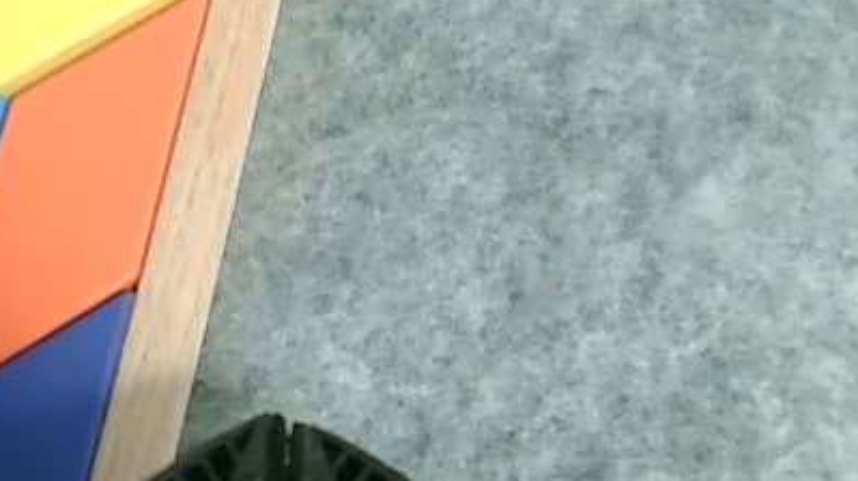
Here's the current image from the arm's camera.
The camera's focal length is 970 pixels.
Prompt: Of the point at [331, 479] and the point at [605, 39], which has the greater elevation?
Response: The point at [331, 479].

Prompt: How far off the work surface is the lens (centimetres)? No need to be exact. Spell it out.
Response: Fifteen centimetres.

